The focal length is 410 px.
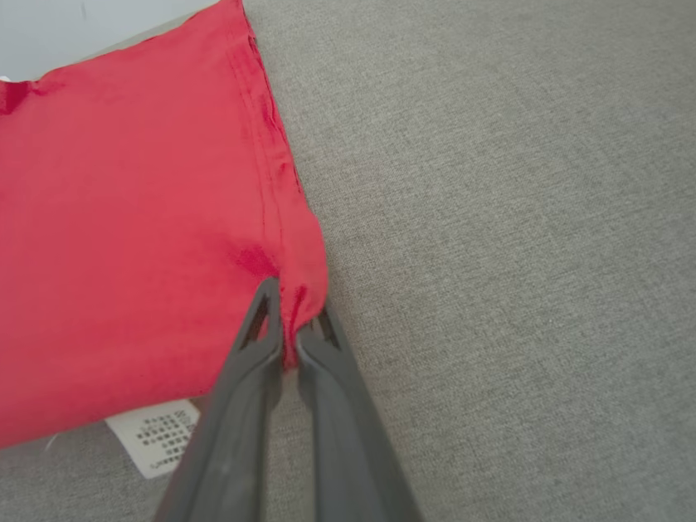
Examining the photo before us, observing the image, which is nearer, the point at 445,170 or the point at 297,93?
the point at 445,170

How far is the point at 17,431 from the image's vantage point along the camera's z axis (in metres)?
0.134

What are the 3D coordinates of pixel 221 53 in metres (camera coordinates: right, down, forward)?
(-0.083, -0.138, 0.265)

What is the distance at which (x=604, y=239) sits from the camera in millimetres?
160

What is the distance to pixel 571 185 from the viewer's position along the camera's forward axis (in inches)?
6.89

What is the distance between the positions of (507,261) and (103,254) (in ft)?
0.566

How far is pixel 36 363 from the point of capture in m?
0.142

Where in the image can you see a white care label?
[157, 437]

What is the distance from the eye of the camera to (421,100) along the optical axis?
0.216 meters

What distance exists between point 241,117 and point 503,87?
0.136 metres

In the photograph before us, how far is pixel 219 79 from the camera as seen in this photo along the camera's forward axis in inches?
9.76

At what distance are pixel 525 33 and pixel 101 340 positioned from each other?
0.876 feet

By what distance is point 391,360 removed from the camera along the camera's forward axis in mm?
147

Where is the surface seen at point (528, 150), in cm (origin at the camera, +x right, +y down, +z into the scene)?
(7.8, -4.8, 18.8)

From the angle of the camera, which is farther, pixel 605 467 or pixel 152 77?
pixel 152 77

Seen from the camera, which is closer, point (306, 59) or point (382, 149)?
point (382, 149)

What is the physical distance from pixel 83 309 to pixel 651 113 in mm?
261

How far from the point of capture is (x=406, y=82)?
22.6 centimetres
